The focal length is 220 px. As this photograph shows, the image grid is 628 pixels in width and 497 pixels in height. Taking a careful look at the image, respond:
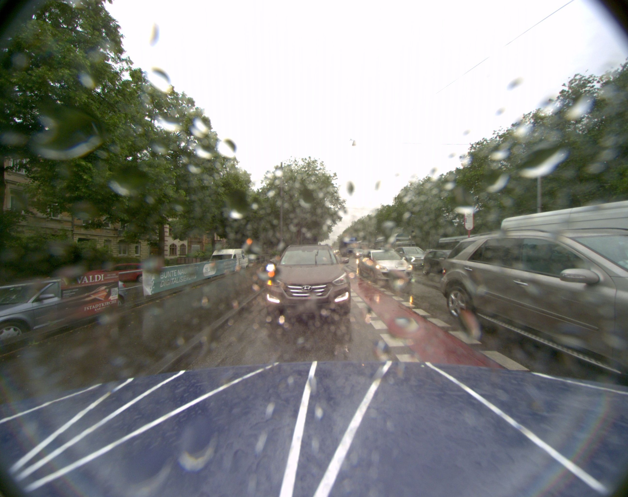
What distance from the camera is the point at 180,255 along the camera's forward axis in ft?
145

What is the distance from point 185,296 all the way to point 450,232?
6231cm

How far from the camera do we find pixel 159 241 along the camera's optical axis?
22.5 metres

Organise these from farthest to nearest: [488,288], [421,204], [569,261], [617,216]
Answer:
1. [421,204]
2. [617,216]
3. [488,288]
4. [569,261]

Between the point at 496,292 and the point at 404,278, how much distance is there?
576 centimetres

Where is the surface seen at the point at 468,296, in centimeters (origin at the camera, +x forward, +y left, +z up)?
(405, -282, -83)

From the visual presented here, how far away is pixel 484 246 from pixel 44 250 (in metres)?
24.6

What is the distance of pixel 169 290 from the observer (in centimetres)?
704

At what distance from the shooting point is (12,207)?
28.7 ft

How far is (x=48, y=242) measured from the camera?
1572 centimetres

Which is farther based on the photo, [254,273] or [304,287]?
[254,273]

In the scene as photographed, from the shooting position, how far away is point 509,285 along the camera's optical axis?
10.7 ft

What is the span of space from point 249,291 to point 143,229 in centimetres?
833

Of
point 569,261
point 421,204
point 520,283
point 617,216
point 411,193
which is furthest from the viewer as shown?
point 411,193

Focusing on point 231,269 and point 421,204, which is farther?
point 421,204

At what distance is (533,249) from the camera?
3.15 metres

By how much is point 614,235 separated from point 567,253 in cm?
346

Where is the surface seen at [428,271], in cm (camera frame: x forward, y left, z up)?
(1184, -607, -109)

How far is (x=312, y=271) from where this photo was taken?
5296 millimetres

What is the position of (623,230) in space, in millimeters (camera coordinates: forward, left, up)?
(4336, -6049, 402)

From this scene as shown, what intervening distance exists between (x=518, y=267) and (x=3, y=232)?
642 inches

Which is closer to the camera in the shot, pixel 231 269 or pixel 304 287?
pixel 304 287

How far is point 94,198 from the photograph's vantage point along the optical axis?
7.92m
